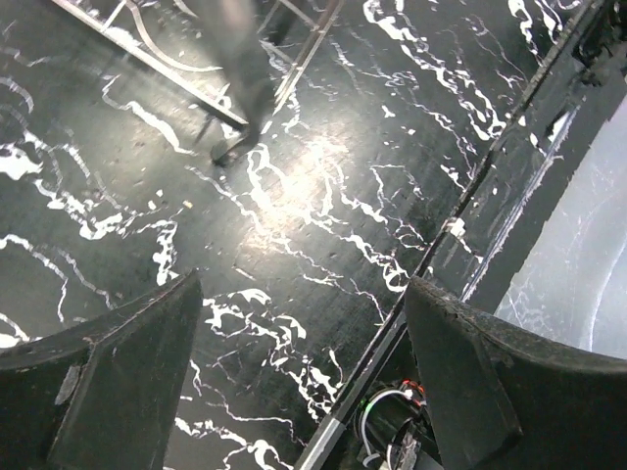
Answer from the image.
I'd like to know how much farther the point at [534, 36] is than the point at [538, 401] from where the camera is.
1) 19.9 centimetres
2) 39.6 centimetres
2
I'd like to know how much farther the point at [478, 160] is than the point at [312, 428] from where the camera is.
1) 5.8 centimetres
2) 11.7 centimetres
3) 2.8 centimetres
1
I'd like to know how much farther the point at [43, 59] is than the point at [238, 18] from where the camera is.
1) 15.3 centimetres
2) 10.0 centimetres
1
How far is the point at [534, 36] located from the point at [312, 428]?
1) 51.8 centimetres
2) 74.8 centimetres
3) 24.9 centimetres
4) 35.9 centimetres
1
